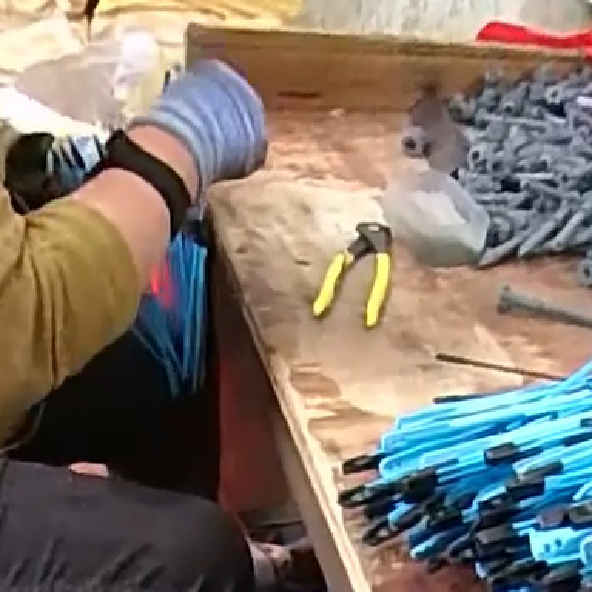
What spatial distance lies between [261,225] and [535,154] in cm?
31.4

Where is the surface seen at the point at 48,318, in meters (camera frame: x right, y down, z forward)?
(-0.139, 0.013, 0.566)

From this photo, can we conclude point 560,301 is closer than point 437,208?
Yes

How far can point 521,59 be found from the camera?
1.226m

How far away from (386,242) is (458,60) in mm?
426

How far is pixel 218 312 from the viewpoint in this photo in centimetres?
130.1

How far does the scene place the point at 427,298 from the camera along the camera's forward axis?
79.3cm

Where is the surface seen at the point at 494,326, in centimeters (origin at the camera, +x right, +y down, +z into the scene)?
(15.4, 2.3, 76.7)

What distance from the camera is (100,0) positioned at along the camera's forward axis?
2.350m

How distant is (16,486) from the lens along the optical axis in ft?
2.408

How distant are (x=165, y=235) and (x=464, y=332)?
0.235 meters

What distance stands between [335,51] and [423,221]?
14.24 inches

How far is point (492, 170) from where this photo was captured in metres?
0.982

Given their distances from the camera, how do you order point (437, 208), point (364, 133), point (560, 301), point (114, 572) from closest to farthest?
1. point (114, 572)
2. point (560, 301)
3. point (437, 208)
4. point (364, 133)

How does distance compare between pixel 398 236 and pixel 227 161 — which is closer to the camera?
pixel 227 161

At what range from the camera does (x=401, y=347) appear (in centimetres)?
71.8

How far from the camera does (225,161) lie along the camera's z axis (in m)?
0.725

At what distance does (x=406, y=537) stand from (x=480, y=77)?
82.6 cm

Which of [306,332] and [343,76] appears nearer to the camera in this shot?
[306,332]

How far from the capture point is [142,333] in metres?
0.982

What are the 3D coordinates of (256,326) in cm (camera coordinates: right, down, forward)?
(-2.9, 2.3, 73.5)

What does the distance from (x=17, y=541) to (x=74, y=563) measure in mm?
43

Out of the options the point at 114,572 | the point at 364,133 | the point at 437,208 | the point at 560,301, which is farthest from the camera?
the point at 364,133
